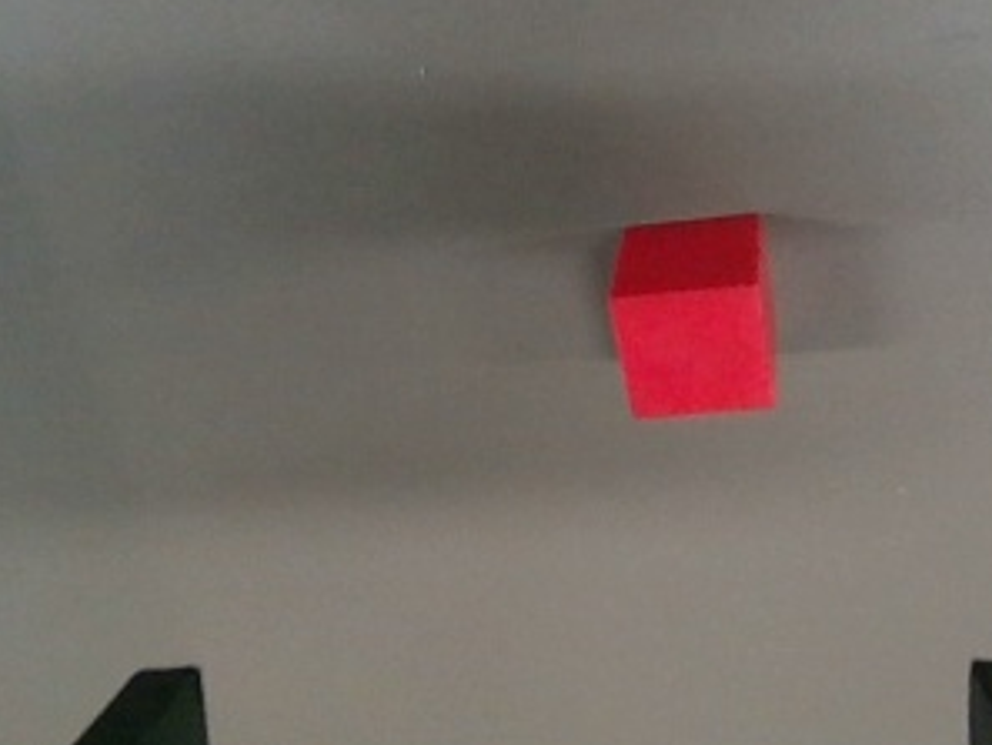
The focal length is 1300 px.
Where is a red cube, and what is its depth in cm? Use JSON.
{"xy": [693, 282], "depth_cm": 30.2}
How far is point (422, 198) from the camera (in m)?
0.331
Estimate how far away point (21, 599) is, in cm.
41.0
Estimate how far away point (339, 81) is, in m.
0.318
